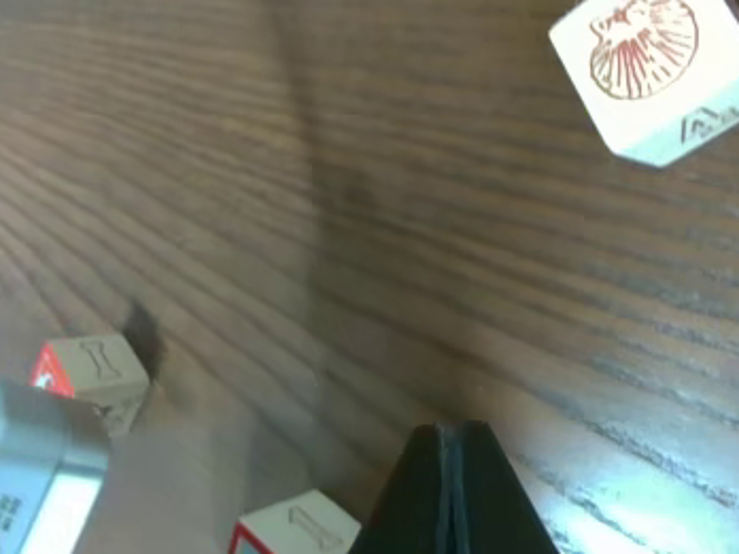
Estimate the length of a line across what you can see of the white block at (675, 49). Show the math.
True size ≈ 3.0 cm
Opposite edges: (589, 107), (736, 9)
Size in pixels = √((736 − 589)² + (107 − 9)²) = 177 px
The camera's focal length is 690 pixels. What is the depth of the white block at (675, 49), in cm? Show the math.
Depth = focal length × true size ÷ size in pixels = 690 × 3.0 ÷ 177 = 11.7 cm
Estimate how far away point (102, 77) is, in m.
0.301
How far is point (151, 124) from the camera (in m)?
0.276
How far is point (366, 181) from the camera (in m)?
0.205
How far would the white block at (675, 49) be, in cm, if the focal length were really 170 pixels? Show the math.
Depth = focal length × true size ÷ size in pixels = 170 × 3.0 ÷ 177 = 2.9 cm
